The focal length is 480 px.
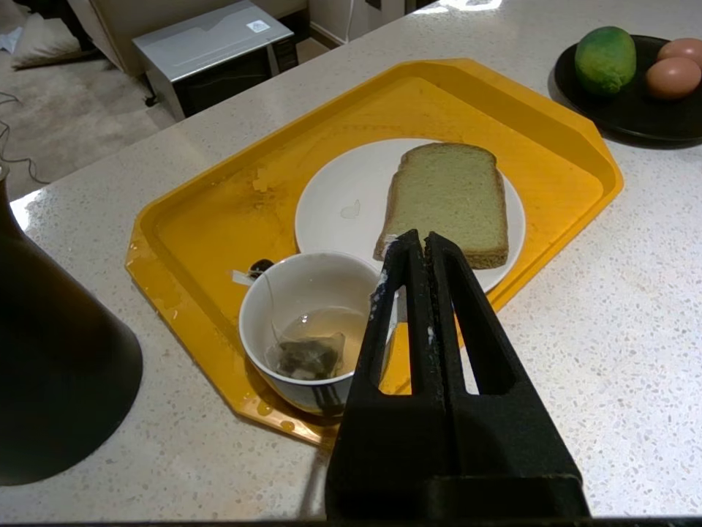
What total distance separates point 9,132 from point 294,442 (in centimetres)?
194.0

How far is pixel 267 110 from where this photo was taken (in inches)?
21.79

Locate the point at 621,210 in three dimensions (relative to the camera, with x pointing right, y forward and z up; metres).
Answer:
(0.257, 0.435, 0.050)

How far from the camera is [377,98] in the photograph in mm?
554

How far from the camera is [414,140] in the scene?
481 millimetres

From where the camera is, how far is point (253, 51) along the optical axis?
1.70m

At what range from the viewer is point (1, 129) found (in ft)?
5.82

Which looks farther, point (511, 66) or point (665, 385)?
point (511, 66)

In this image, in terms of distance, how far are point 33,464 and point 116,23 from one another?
1717 mm

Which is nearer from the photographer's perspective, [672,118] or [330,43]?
[672,118]

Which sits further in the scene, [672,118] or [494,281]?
[672,118]

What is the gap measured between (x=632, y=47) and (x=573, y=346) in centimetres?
34.3

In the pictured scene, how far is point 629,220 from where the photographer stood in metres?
0.43

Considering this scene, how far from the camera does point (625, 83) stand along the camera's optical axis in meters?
0.49

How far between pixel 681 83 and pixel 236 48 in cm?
151.8

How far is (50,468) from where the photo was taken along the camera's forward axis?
12.60 inches

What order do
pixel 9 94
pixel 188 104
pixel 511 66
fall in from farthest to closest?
pixel 9 94 > pixel 188 104 > pixel 511 66

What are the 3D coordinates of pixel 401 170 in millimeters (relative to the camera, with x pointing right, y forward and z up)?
(49, 448, 88)

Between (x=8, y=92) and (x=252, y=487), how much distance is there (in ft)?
7.14

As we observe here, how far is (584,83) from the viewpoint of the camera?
1.683ft

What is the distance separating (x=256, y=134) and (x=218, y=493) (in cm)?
36.1

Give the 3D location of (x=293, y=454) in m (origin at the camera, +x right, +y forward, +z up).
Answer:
(-0.038, 0.324, -0.130)

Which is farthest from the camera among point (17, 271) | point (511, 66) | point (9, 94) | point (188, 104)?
point (9, 94)
